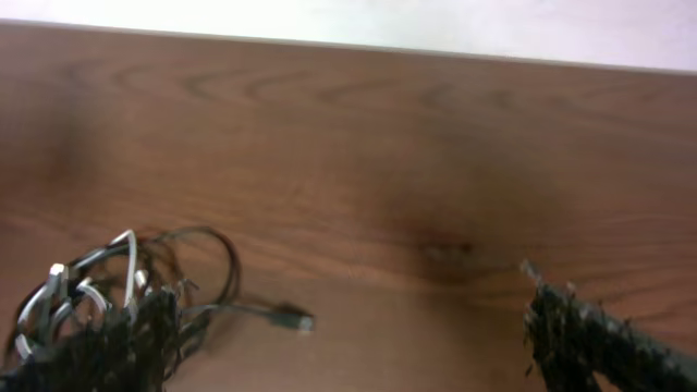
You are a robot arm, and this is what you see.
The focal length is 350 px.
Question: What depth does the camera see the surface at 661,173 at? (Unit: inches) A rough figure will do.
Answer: 16 in.

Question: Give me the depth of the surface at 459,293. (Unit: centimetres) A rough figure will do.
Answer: 34 cm.

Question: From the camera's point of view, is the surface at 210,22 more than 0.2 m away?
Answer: yes

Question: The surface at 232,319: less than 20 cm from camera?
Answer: no

